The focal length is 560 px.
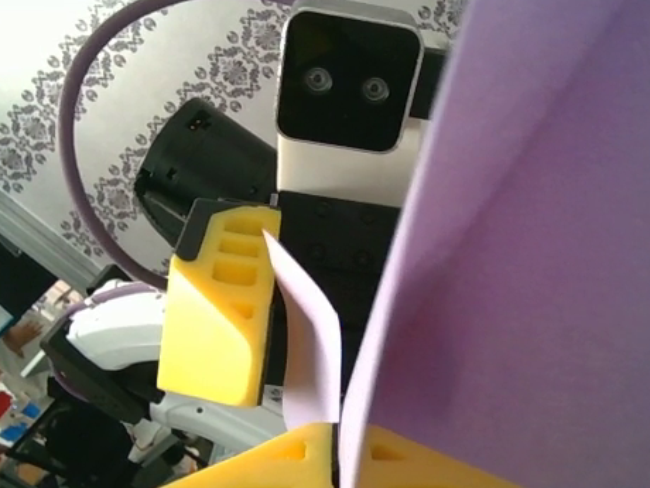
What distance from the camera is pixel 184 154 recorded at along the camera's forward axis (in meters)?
0.26

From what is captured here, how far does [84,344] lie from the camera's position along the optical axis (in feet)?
1.47

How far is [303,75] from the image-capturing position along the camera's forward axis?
17.4 centimetres

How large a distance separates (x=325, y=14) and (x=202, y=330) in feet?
0.33

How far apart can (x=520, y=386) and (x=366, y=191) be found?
0.08 meters

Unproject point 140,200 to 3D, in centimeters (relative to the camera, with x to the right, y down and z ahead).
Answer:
(-9.6, -2.3, 29.2)

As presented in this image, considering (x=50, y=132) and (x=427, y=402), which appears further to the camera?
(x=50, y=132)

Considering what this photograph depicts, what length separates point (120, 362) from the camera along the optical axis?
1.479 feet

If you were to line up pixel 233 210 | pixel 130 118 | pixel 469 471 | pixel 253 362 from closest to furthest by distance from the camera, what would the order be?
pixel 469 471 → pixel 253 362 → pixel 233 210 → pixel 130 118

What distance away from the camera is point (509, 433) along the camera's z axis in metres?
0.14

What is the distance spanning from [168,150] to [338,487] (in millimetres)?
211

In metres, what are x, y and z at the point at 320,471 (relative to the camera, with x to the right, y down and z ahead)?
(-0.001, 0.030, 0.073)

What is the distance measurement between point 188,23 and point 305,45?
1.494 feet

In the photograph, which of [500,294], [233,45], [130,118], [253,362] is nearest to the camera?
[253,362]

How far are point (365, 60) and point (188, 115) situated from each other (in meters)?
0.12

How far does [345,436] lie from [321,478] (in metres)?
0.01

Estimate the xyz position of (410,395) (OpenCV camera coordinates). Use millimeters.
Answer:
(22, 39, 143)

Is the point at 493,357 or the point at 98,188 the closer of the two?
the point at 493,357

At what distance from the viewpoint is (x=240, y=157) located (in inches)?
10.31

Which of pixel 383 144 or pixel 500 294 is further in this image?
pixel 383 144

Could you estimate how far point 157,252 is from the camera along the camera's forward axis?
68.1cm

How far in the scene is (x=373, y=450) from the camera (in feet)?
0.27

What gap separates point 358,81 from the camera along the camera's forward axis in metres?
0.17
